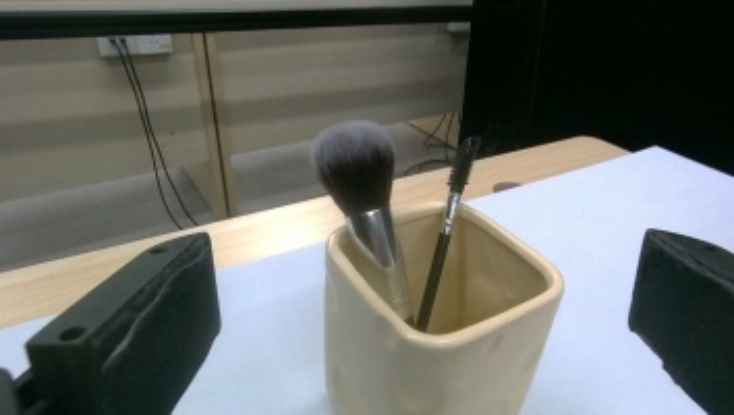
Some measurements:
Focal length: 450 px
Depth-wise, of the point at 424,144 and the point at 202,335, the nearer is the point at 202,335.
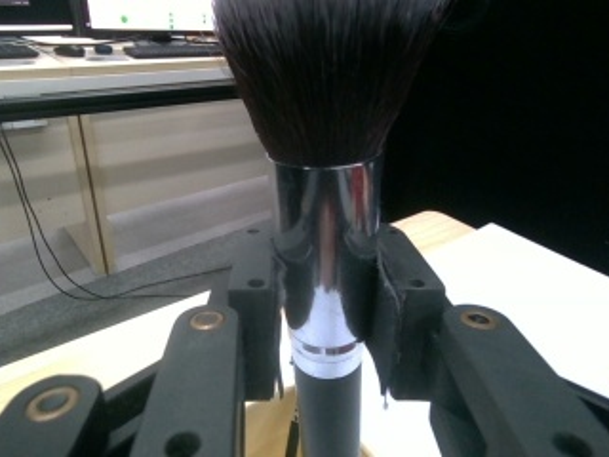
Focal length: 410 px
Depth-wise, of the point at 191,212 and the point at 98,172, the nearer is the point at 98,172.
